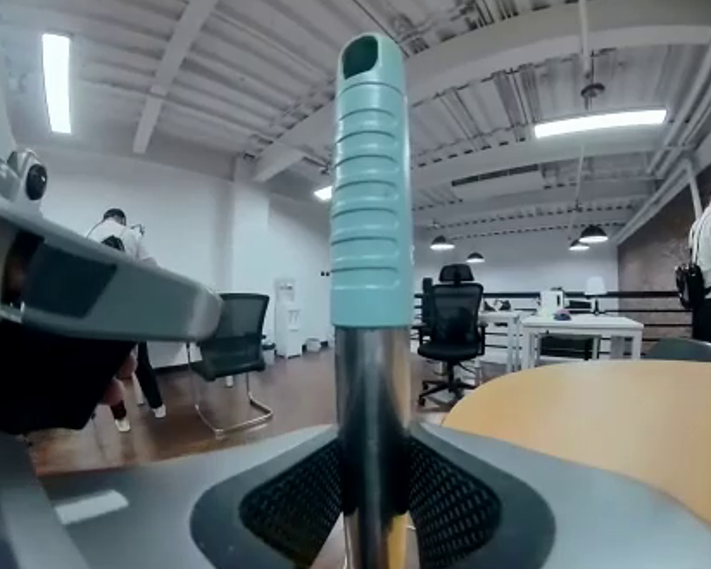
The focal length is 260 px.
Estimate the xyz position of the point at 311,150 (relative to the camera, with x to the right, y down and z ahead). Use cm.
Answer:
(-51.8, -152.4, 280.8)

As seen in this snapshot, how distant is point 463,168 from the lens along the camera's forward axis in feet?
10.699

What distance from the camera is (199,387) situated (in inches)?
95.59

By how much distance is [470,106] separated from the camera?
7.521 feet

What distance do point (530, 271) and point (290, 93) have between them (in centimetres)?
505.2

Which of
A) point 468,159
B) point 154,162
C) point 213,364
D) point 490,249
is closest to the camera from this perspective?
point 213,364

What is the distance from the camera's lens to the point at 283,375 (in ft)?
9.759

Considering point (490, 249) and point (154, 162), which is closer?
point (154, 162)

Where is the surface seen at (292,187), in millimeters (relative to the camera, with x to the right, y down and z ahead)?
(-1045, -1600, 4141)

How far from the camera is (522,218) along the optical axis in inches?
181.09

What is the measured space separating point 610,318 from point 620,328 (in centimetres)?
41.1

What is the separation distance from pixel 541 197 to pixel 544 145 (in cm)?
166.2

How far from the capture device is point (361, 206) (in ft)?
0.247

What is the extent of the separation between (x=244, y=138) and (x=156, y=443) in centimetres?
332.2

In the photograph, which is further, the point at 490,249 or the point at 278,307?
the point at 490,249

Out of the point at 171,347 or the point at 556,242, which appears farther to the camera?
the point at 556,242

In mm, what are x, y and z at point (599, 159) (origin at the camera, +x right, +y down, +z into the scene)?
(3323, -1812, 2531)

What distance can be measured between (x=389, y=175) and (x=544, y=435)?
1.400 ft

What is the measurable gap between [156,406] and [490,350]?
3878 mm

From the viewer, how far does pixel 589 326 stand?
4.048 ft

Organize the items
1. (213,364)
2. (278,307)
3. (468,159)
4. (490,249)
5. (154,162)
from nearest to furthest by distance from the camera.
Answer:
(213,364), (154,162), (468,159), (278,307), (490,249)

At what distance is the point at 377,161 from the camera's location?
75mm

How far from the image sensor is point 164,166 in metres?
2.738
